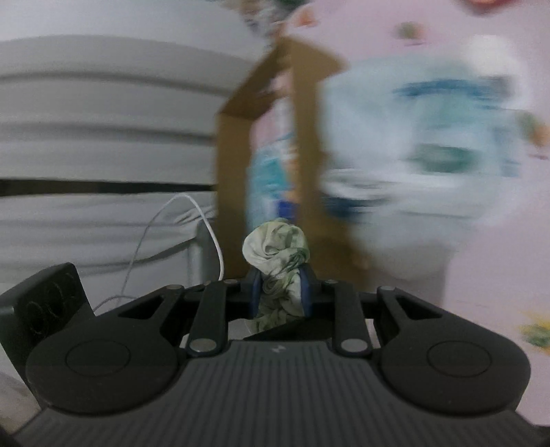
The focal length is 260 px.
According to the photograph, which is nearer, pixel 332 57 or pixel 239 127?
pixel 332 57

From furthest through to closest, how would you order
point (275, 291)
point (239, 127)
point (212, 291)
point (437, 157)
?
point (239, 127) > point (437, 157) > point (275, 291) > point (212, 291)

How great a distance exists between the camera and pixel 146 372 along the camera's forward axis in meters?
0.04

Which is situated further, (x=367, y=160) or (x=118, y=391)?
(x=367, y=160)

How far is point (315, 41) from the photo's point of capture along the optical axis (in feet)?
1.28

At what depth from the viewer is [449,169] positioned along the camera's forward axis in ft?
0.62

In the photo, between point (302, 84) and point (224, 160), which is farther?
point (224, 160)

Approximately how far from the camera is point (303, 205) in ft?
0.95

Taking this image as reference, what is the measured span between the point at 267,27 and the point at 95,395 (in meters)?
1.94

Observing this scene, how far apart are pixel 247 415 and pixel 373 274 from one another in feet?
1.03

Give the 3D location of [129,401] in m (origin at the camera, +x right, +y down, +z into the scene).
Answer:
(-0.031, 0.036, 0.036)

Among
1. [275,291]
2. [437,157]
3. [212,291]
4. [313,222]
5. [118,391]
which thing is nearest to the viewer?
[118,391]

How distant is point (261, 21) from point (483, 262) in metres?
1.92

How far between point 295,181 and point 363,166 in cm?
9.5

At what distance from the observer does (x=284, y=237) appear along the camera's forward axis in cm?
14.6

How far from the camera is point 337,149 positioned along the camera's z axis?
235 millimetres

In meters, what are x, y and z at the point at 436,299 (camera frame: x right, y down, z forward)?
(0.179, 0.088, 0.246)

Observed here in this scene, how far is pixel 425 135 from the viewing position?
190 millimetres

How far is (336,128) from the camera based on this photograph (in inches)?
9.46

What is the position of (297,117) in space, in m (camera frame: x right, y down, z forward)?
(0.019, -0.134, 0.301)

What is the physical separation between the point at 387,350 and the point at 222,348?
0.04m

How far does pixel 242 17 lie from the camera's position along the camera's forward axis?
140.4 centimetres

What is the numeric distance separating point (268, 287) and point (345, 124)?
181mm
